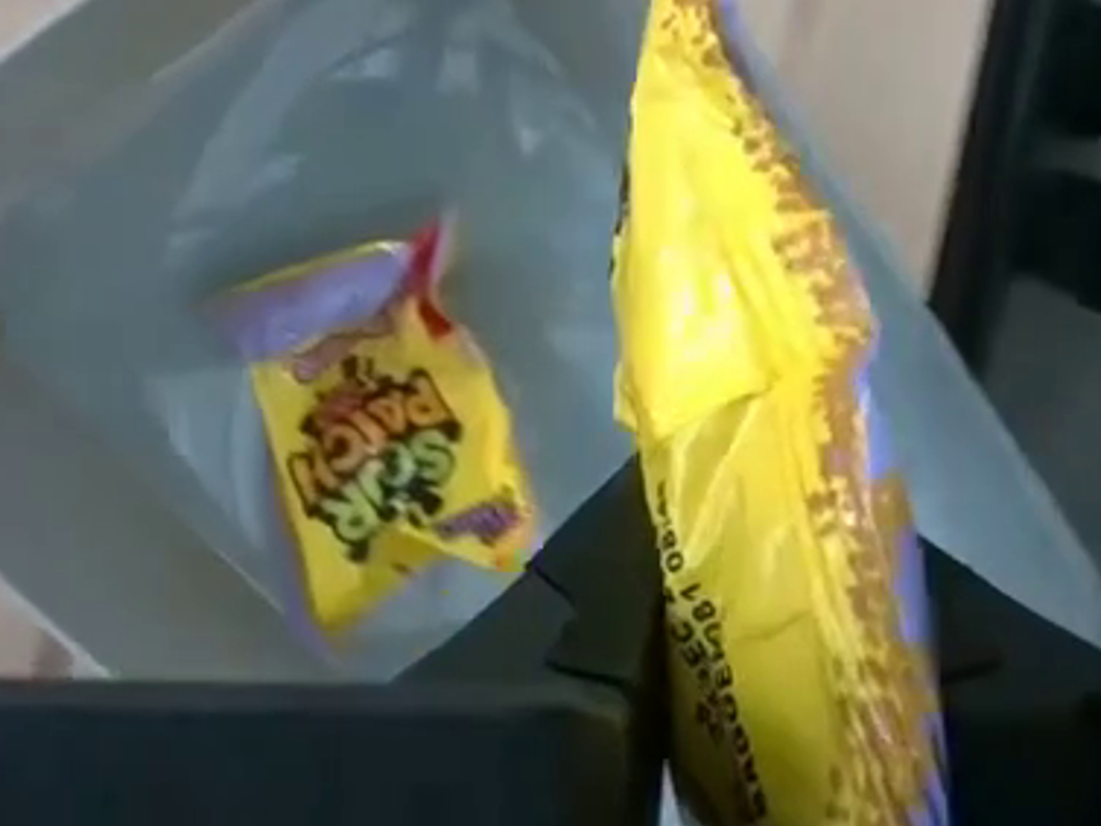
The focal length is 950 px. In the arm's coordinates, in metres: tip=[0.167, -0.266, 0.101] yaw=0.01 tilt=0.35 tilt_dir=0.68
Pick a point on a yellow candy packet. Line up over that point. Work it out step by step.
Yellow candy packet: at (769, 445)
Spot straight below the gripper: (557, 357)
Error right in the picture ≈ -0.013 m, after correcting for the viewing angle (in raw pixels, the point is right of the landing spot)
Error up in the picture ≈ 0.018 m, after correcting for the viewing angle (in raw pixels, the point is below the landing spot)
Picture right, in the arm's axes = (cos(yaw), sin(yaw)) = (cos(0.01), sin(0.01)) = (1.000, 0.010)
Picture up, in the arm's axes = (-sin(yaw), cos(yaw)) = (-0.010, 1.000)
Move = error right · picture right + error up · picture up = -0.013 · (1.000, 0.010) + 0.018 · (-0.010, 1.000) = (-0.013, 0.018) m
Goal = tip + move = (0.167, -0.266) + (-0.013, 0.018) = (0.154, -0.248) m
Length of the move = √((-0.013)² + 0.018²) = 0.022 m
Lined up to begin with (within 0.02 m)? 0.022 ≥ 0.02, so no
